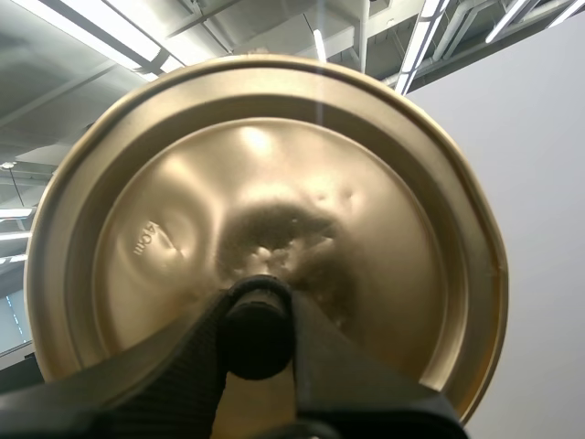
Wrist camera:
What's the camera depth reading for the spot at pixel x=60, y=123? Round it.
3.5m
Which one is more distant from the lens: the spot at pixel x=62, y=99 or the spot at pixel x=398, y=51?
The spot at pixel x=398, y=51
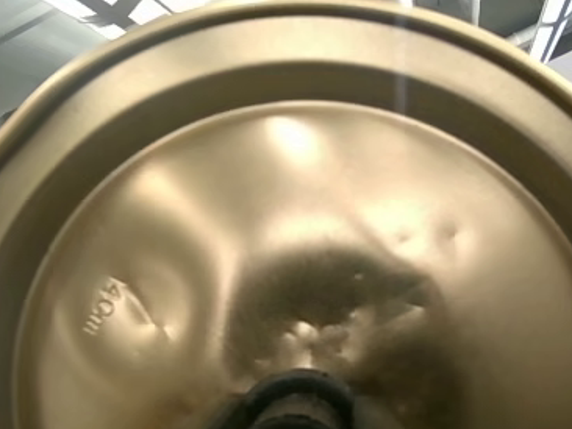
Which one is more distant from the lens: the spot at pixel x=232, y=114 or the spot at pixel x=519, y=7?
The spot at pixel x=519, y=7
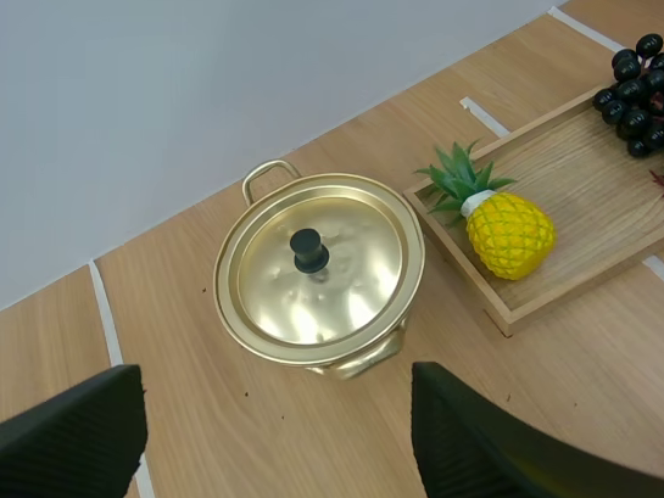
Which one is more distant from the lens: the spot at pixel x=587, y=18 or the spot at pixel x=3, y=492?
The spot at pixel x=587, y=18
